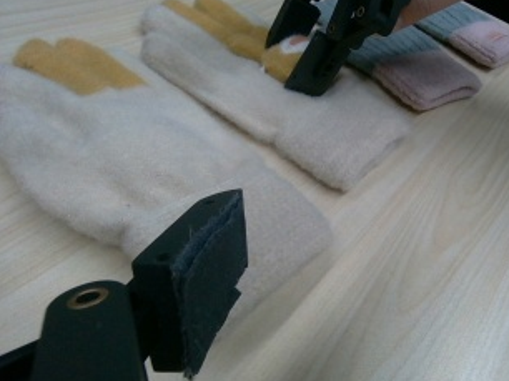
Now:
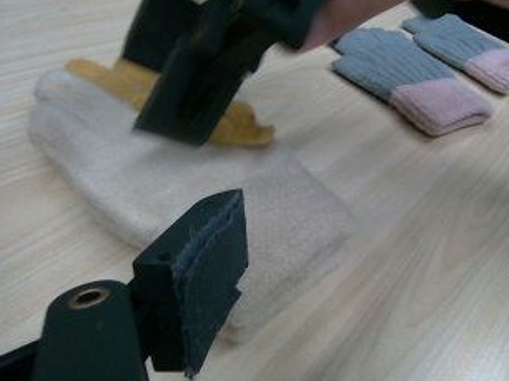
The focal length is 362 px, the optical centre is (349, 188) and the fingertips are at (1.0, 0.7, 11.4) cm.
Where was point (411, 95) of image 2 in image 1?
[396, 68]
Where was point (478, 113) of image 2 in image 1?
[465, 87]
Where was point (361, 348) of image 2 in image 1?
[350, 339]
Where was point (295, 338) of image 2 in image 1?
[280, 331]
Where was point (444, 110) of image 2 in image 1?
[431, 84]
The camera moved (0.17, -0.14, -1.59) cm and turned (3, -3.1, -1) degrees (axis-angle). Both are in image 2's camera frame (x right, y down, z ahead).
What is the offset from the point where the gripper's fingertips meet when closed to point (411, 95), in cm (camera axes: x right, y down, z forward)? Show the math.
Same point in image 1: (396, 68)
Lens distortion: small
With the camera's turn undone = (396, 68) rotated by (-3, 3.1, 1) degrees = (417, 89)
Disparity in x = 417 − 411 = 6 px, too small to triangulate
Depth ≈ 28.2 cm
Right of the camera = (x − centre x) × depth ÷ focal length = (411 − 349) × 28.2 ÷ 362 = 4.8 cm
Down from the camera = (y − centre y) × depth ÷ focal length = (95 − 188) × 28.2 ÷ 362 = -7.2 cm
Offset = (right, down, depth) − fingertips = (4.8, -7.2, 28.2) − (1.0, 0.7, 11.4) = (3.8, -7.9, 16.8) cm
Would closing now pinch that exact spot? no
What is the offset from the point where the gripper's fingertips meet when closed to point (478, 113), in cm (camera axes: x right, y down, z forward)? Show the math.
Same point in image 1: (465, 87)
Lens distortion: small
With the camera's turn undone = (465, 87) rotated by (-3, 3.1, 1) degrees = (487, 108)
Disparity in x = 487 − 478 = 9 px, too small to triangulate
Depth ≈ 29.0 cm
Right of the camera = (x − centre x) × depth ÷ focal length = (478 − 349) × 29.0 ÷ 362 = 10.3 cm
Down from the camera = (y − centre y) × depth ÷ focal length = (113 − 188) × 29.0 ÷ 362 = -6.0 cm
Offset = (right, down, depth) − fingertips = (10.3, -6.0, 29.0) − (1.0, 0.7, 11.4) = (9.3, -6.7, 17.6) cm
Would closing now pinch that exact spot? no
